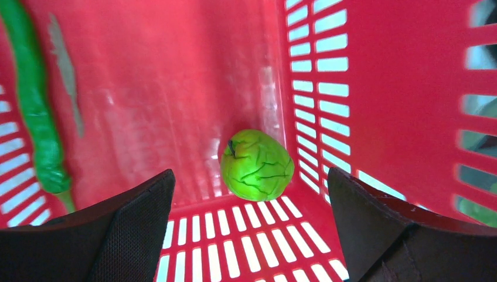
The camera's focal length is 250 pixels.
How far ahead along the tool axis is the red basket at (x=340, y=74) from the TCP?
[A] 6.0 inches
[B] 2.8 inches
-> B
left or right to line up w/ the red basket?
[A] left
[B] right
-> B
